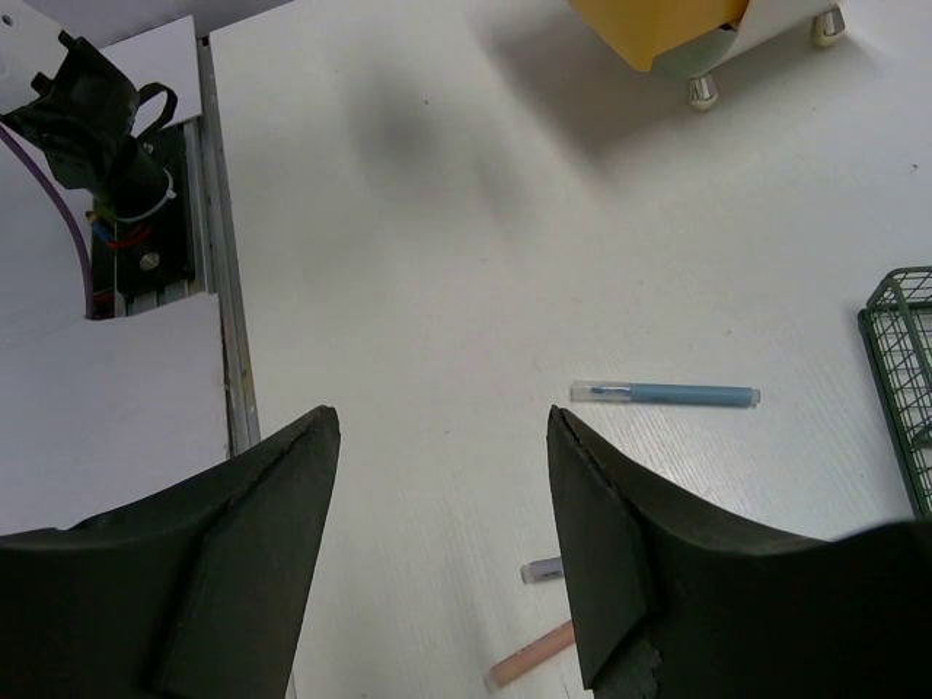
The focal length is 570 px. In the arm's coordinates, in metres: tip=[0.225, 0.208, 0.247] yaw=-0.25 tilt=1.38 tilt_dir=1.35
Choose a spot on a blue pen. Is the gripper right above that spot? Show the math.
Blue pen: at (603, 392)
Where the gripper would land: (516, 562)
Offset right in the picture ≈ 0.064 m
Offset up in the picture ≈ 0.106 m
Picture right, in the arm's axes = (cos(yaw), sin(yaw)) = (cos(-0.25), sin(-0.25)) = (0.969, -0.247)
Picture up, in the arm's axes = (-sin(yaw), cos(yaw)) = (0.247, 0.969)
Move = offset right * picture right + offset up * picture up = 0.064 * (0.969, -0.247) + 0.106 * (0.247, 0.969) = (0.088, 0.087) m
New position = tip + move = (0.225, 0.208) + (0.088, 0.087) = (0.313, 0.295) m
Distance to move = sqrt(0.088^2 + 0.087^2) = 0.124 m
Lined up (within 0.02 m)? 0.124 >= 0.02, so no
